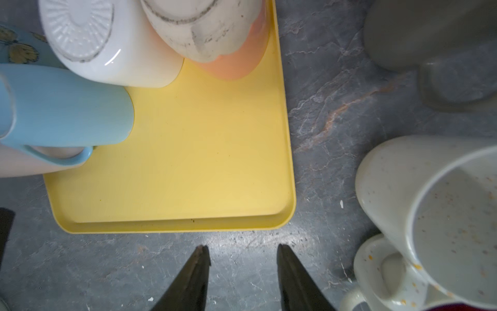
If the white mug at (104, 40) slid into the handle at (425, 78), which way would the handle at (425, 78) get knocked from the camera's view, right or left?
Right.
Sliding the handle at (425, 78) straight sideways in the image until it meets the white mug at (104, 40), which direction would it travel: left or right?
Left.
